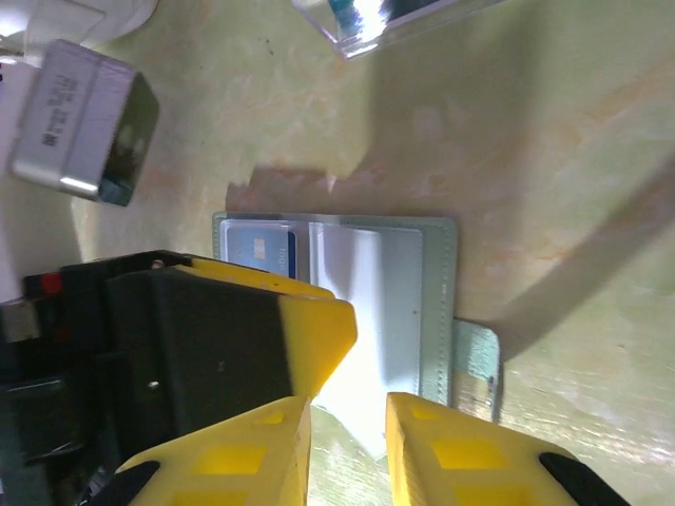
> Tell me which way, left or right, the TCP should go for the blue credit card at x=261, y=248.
Left, I think.
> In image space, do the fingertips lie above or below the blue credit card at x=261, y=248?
In the image, the fingertips are below the blue credit card at x=261, y=248.
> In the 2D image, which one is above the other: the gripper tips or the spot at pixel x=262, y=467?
In the 2D image, the gripper tips are above the spot at pixel x=262, y=467.
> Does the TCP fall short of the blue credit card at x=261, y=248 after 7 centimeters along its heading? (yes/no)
yes
